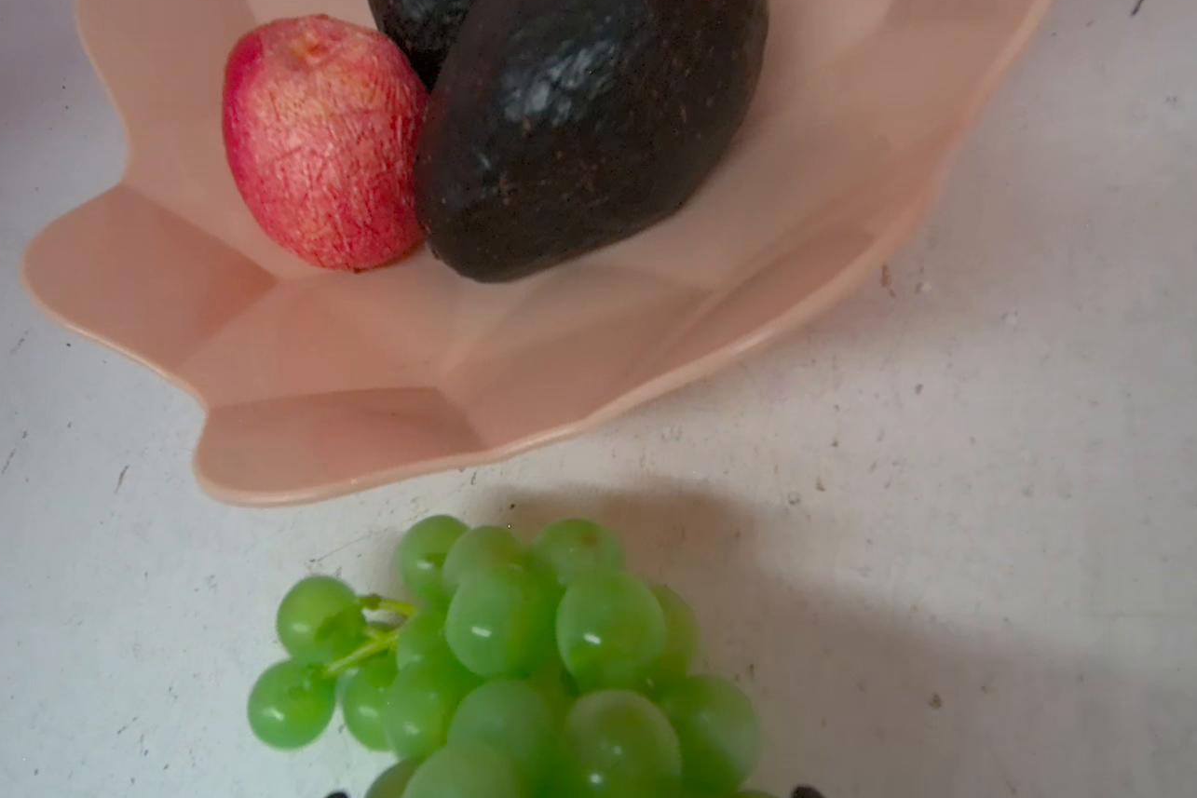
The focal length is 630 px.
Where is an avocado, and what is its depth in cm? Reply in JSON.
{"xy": [599, 72], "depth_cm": 12.4}
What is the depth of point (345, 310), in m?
0.175
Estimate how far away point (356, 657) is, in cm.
12.6
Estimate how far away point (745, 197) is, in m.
0.144
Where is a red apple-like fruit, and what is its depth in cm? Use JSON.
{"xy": [326, 95], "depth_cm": 15.0}
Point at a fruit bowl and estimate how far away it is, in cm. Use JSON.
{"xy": [357, 379], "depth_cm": 15.5}
